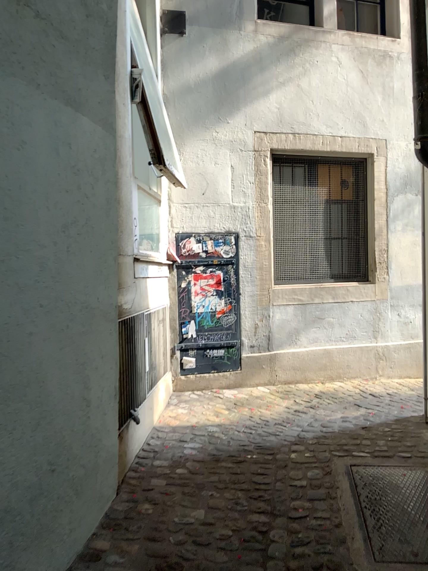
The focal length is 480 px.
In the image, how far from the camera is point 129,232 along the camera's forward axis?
2910 mm

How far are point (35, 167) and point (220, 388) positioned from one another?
9.38 ft

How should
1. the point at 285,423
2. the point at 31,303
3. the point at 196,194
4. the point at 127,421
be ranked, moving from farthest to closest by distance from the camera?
1. the point at 196,194
2. the point at 285,423
3. the point at 127,421
4. the point at 31,303

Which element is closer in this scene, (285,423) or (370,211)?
(285,423)

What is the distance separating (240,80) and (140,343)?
259 centimetres

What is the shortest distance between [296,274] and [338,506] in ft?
8.28

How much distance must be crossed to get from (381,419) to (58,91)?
9.88 ft

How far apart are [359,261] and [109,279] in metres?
3.04

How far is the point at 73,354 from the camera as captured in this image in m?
2.05

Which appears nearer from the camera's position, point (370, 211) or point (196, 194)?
point (196, 194)

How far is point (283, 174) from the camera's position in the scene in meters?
4.53

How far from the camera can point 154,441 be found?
316cm

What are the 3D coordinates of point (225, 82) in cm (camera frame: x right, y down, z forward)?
(9, -180, 425)

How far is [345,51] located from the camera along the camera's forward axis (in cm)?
461

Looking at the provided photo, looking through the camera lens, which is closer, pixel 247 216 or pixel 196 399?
pixel 196 399

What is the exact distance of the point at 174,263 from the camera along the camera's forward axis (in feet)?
13.6

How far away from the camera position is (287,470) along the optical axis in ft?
9.08

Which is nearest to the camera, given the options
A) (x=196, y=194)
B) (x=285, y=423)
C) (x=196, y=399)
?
(x=285, y=423)

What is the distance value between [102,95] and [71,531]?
2.00 m

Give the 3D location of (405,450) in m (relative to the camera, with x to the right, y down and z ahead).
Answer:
(1.18, 1.03, 2.94)

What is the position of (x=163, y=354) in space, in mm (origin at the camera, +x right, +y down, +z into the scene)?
(-421, 571, 3838)

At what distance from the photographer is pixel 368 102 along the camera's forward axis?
4695 mm

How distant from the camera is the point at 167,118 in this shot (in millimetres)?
4105
